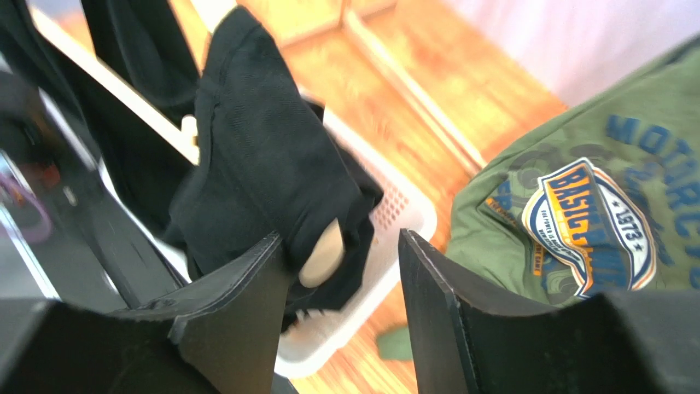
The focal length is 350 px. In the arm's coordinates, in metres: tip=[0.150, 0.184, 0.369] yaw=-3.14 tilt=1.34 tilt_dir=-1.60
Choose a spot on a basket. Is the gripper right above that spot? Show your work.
Basket: at (324, 331)
Where the gripper would land: (309, 325)
Error right in the picture ~ 0.016 m
Error up in the picture ~ -0.013 m
Picture right, in the arm's axes = (cos(yaw), sin(yaw)) = (cos(-3.14), sin(-3.14)) = (-1.000, -0.002)
Picture up, in the arm's axes = (-sin(yaw), cos(yaw)) = (0.002, -1.000)
Move = error right * picture right + error up * picture up = 0.016 * (-1.000, -0.002) + (-0.013) * (0.002, -1.000) = (-0.016, 0.013) m
Target = tip + move = (0.150, 0.184) + (-0.016, 0.013) = (0.134, 0.197) m
Distance to move = sqrt((-0.016)**2 + 0.013**2) = 0.021 m
Lined up (within 0.02 m)? 0.021 >= 0.02, so no
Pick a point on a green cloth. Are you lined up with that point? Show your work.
Green cloth: at (577, 209)
Where the gripper would land: (309, 325)
Error right in the picture ~ 0.296 m
Error up in the picture ~ 0.112 m
Picture right, in the arm's axes = (cos(yaw), sin(yaw)) = (cos(-3.14), sin(-3.14)) = (-1.000, -0.002)
Picture up, in the arm's axes = (-sin(yaw), cos(yaw)) = (0.002, -1.000)
Move = error right * picture right + error up * picture up = 0.296 * (-1.000, -0.002) + 0.112 * (0.002, -1.000) = (-0.296, -0.113) m
Target = tip + move = (0.150, 0.184) + (-0.296, -0.113) = (-0.146, 0.071) m
Distance to move = sqrt((-0.296)**2 + (-0.113)**2) = 0.317 m
Lined up (within 0.02 m)? 0.317 >= 0.02, so no
